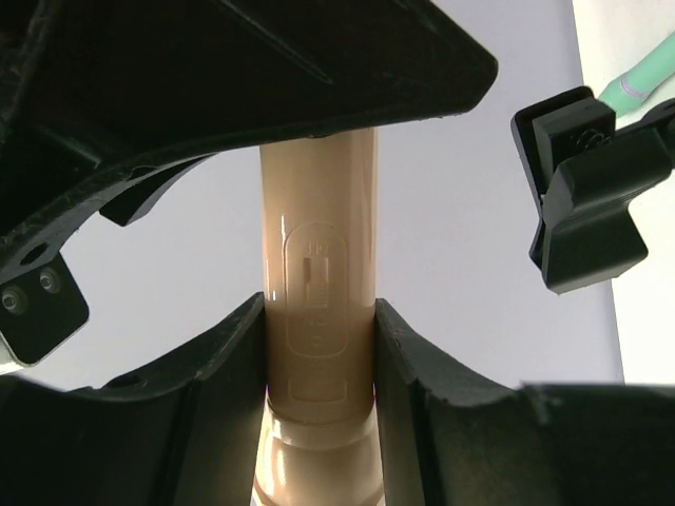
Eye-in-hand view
Depth-wise, which is further back, point 608,79 or point 204,88? Use a full sentence.

In this photo, of point 608,79 and point 204,88, the more distant one is point 608,79.

How far from point 205,449 is point 422,376? (in centimeters) Use a full sentence.

distance from point 422,376 to point 205,449 is roughly 4.2 centimetres

which is nearer, point 290,109 or point 237,324
Use a full sentence.

Comparing point 290,109 with point 237,324, the nearer to the camera is point 290,109.

Give me the depth of point 88,97. (in centimeters) Use a full sentence.

In camera coordinates, point 88,97 has a depth of 8.2 centimetres.

